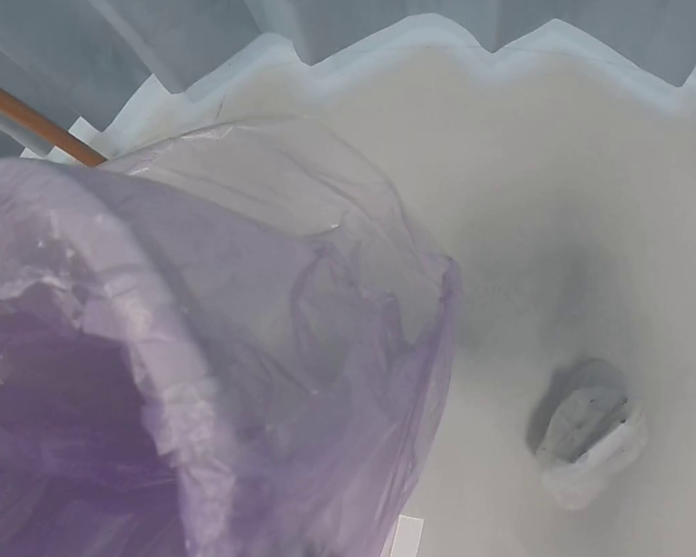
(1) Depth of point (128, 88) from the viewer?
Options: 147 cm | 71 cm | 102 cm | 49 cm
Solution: 49 cm
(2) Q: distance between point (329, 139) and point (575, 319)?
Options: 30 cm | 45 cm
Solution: 30 cm
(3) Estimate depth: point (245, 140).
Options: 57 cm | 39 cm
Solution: 39 cm
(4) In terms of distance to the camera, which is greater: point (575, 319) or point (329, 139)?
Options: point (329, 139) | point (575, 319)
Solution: point (329, 139)
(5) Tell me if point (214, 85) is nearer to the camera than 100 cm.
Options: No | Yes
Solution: Yes
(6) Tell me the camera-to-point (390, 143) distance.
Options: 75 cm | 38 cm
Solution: 38 cm
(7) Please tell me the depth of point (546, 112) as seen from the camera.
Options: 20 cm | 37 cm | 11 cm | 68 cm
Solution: 37 cm
